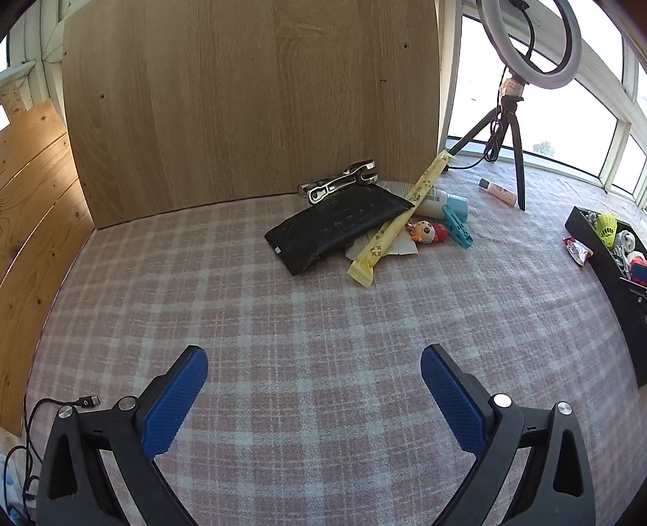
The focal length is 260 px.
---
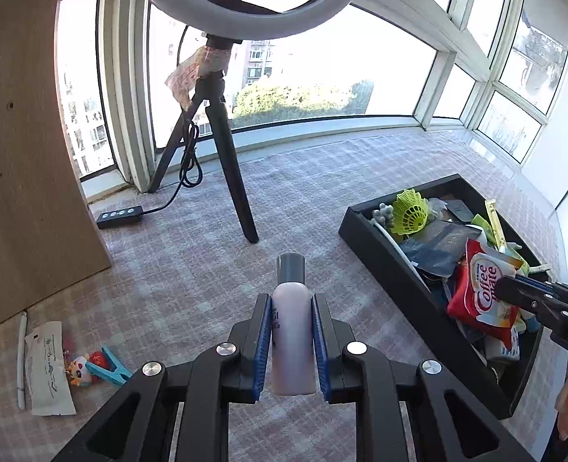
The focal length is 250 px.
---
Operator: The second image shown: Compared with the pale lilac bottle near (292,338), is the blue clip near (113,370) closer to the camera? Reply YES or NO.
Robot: NO
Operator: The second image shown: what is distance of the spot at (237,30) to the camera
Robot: From the lens, the spot at (237,30) is about 16.5 cm away.
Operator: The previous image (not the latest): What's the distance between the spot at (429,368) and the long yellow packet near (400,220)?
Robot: Going straight from the spot at (429,368) to the long yellow packet near (400,220) covers 18.0 cm.
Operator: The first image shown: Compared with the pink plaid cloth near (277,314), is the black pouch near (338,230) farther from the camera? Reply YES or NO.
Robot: YES
